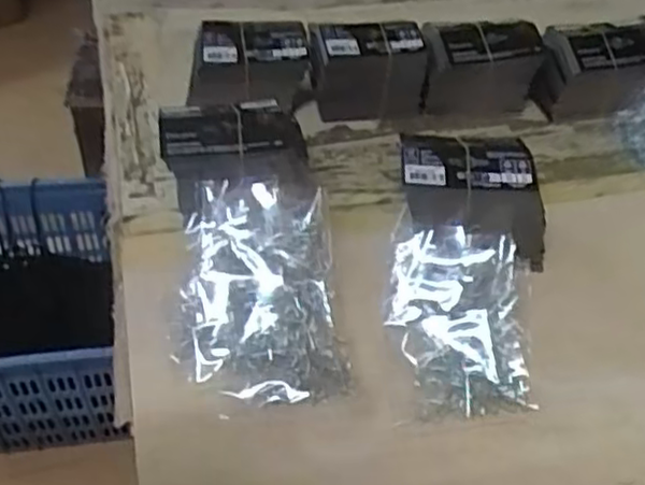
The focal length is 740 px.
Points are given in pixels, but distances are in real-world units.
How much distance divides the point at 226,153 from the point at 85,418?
0.732 meters

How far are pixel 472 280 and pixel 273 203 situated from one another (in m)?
0.153

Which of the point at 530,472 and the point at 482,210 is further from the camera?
the point at 482,210

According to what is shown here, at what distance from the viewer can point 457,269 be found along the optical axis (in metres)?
0.525

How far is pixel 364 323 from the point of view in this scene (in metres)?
0.512

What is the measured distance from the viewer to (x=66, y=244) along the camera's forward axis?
4.429ft

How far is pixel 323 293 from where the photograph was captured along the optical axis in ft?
1.677

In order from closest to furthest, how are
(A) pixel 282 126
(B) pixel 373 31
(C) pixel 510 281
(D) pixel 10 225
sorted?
(C) pixel 510 281, (A) pixel 282 126, (B) pixel 373 31, (D) pixel 10 225

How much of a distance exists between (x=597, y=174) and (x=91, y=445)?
0.890 meters

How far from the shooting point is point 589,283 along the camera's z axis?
56.1cm

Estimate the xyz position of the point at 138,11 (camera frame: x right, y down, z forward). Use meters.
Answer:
(-0.212, -0.266, 0.850)

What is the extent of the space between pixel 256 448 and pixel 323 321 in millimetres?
99

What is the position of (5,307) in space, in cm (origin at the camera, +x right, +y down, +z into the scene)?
(-55.4, 11.3, 129.0)

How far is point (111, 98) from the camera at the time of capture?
749 mm

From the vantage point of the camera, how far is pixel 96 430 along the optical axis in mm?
1166

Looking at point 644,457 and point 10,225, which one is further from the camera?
point 10,225

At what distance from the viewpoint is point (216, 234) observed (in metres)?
0.543

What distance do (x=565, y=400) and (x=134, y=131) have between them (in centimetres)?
43.2

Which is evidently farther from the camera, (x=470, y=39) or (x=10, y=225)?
(x=10, y=225)

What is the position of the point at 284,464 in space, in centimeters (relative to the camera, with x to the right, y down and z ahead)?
(-2.3, 13.2, 43.9)

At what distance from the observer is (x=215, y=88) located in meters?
0.680

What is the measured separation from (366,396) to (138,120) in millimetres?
364

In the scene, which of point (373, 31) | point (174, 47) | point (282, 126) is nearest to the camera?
point (282, 126)
